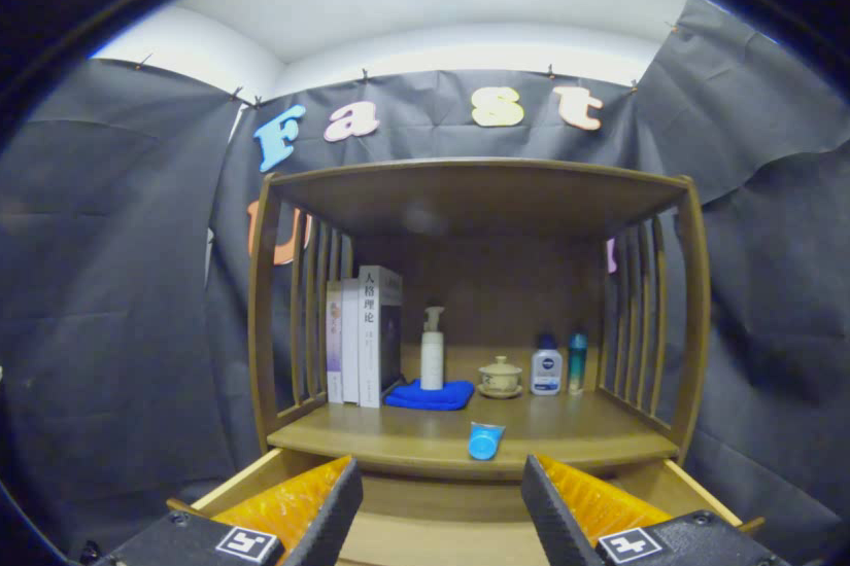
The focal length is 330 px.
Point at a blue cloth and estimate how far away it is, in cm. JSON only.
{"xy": [446, 399], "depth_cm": 55.8}
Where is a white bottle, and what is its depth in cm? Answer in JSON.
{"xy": [547, 360], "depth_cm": 64.0}
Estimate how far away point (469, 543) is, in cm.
31.1
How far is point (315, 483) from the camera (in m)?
0.114
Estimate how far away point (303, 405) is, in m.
0.475
